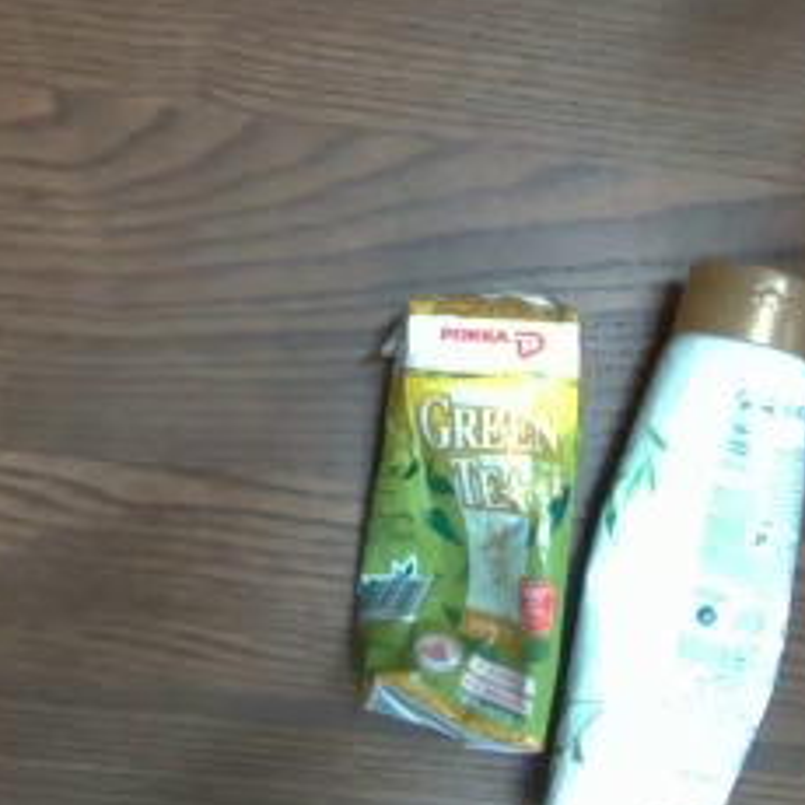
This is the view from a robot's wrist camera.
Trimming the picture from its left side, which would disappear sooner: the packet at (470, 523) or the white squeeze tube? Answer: The packet.
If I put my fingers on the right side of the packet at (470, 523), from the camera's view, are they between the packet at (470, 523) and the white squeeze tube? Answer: Yes.
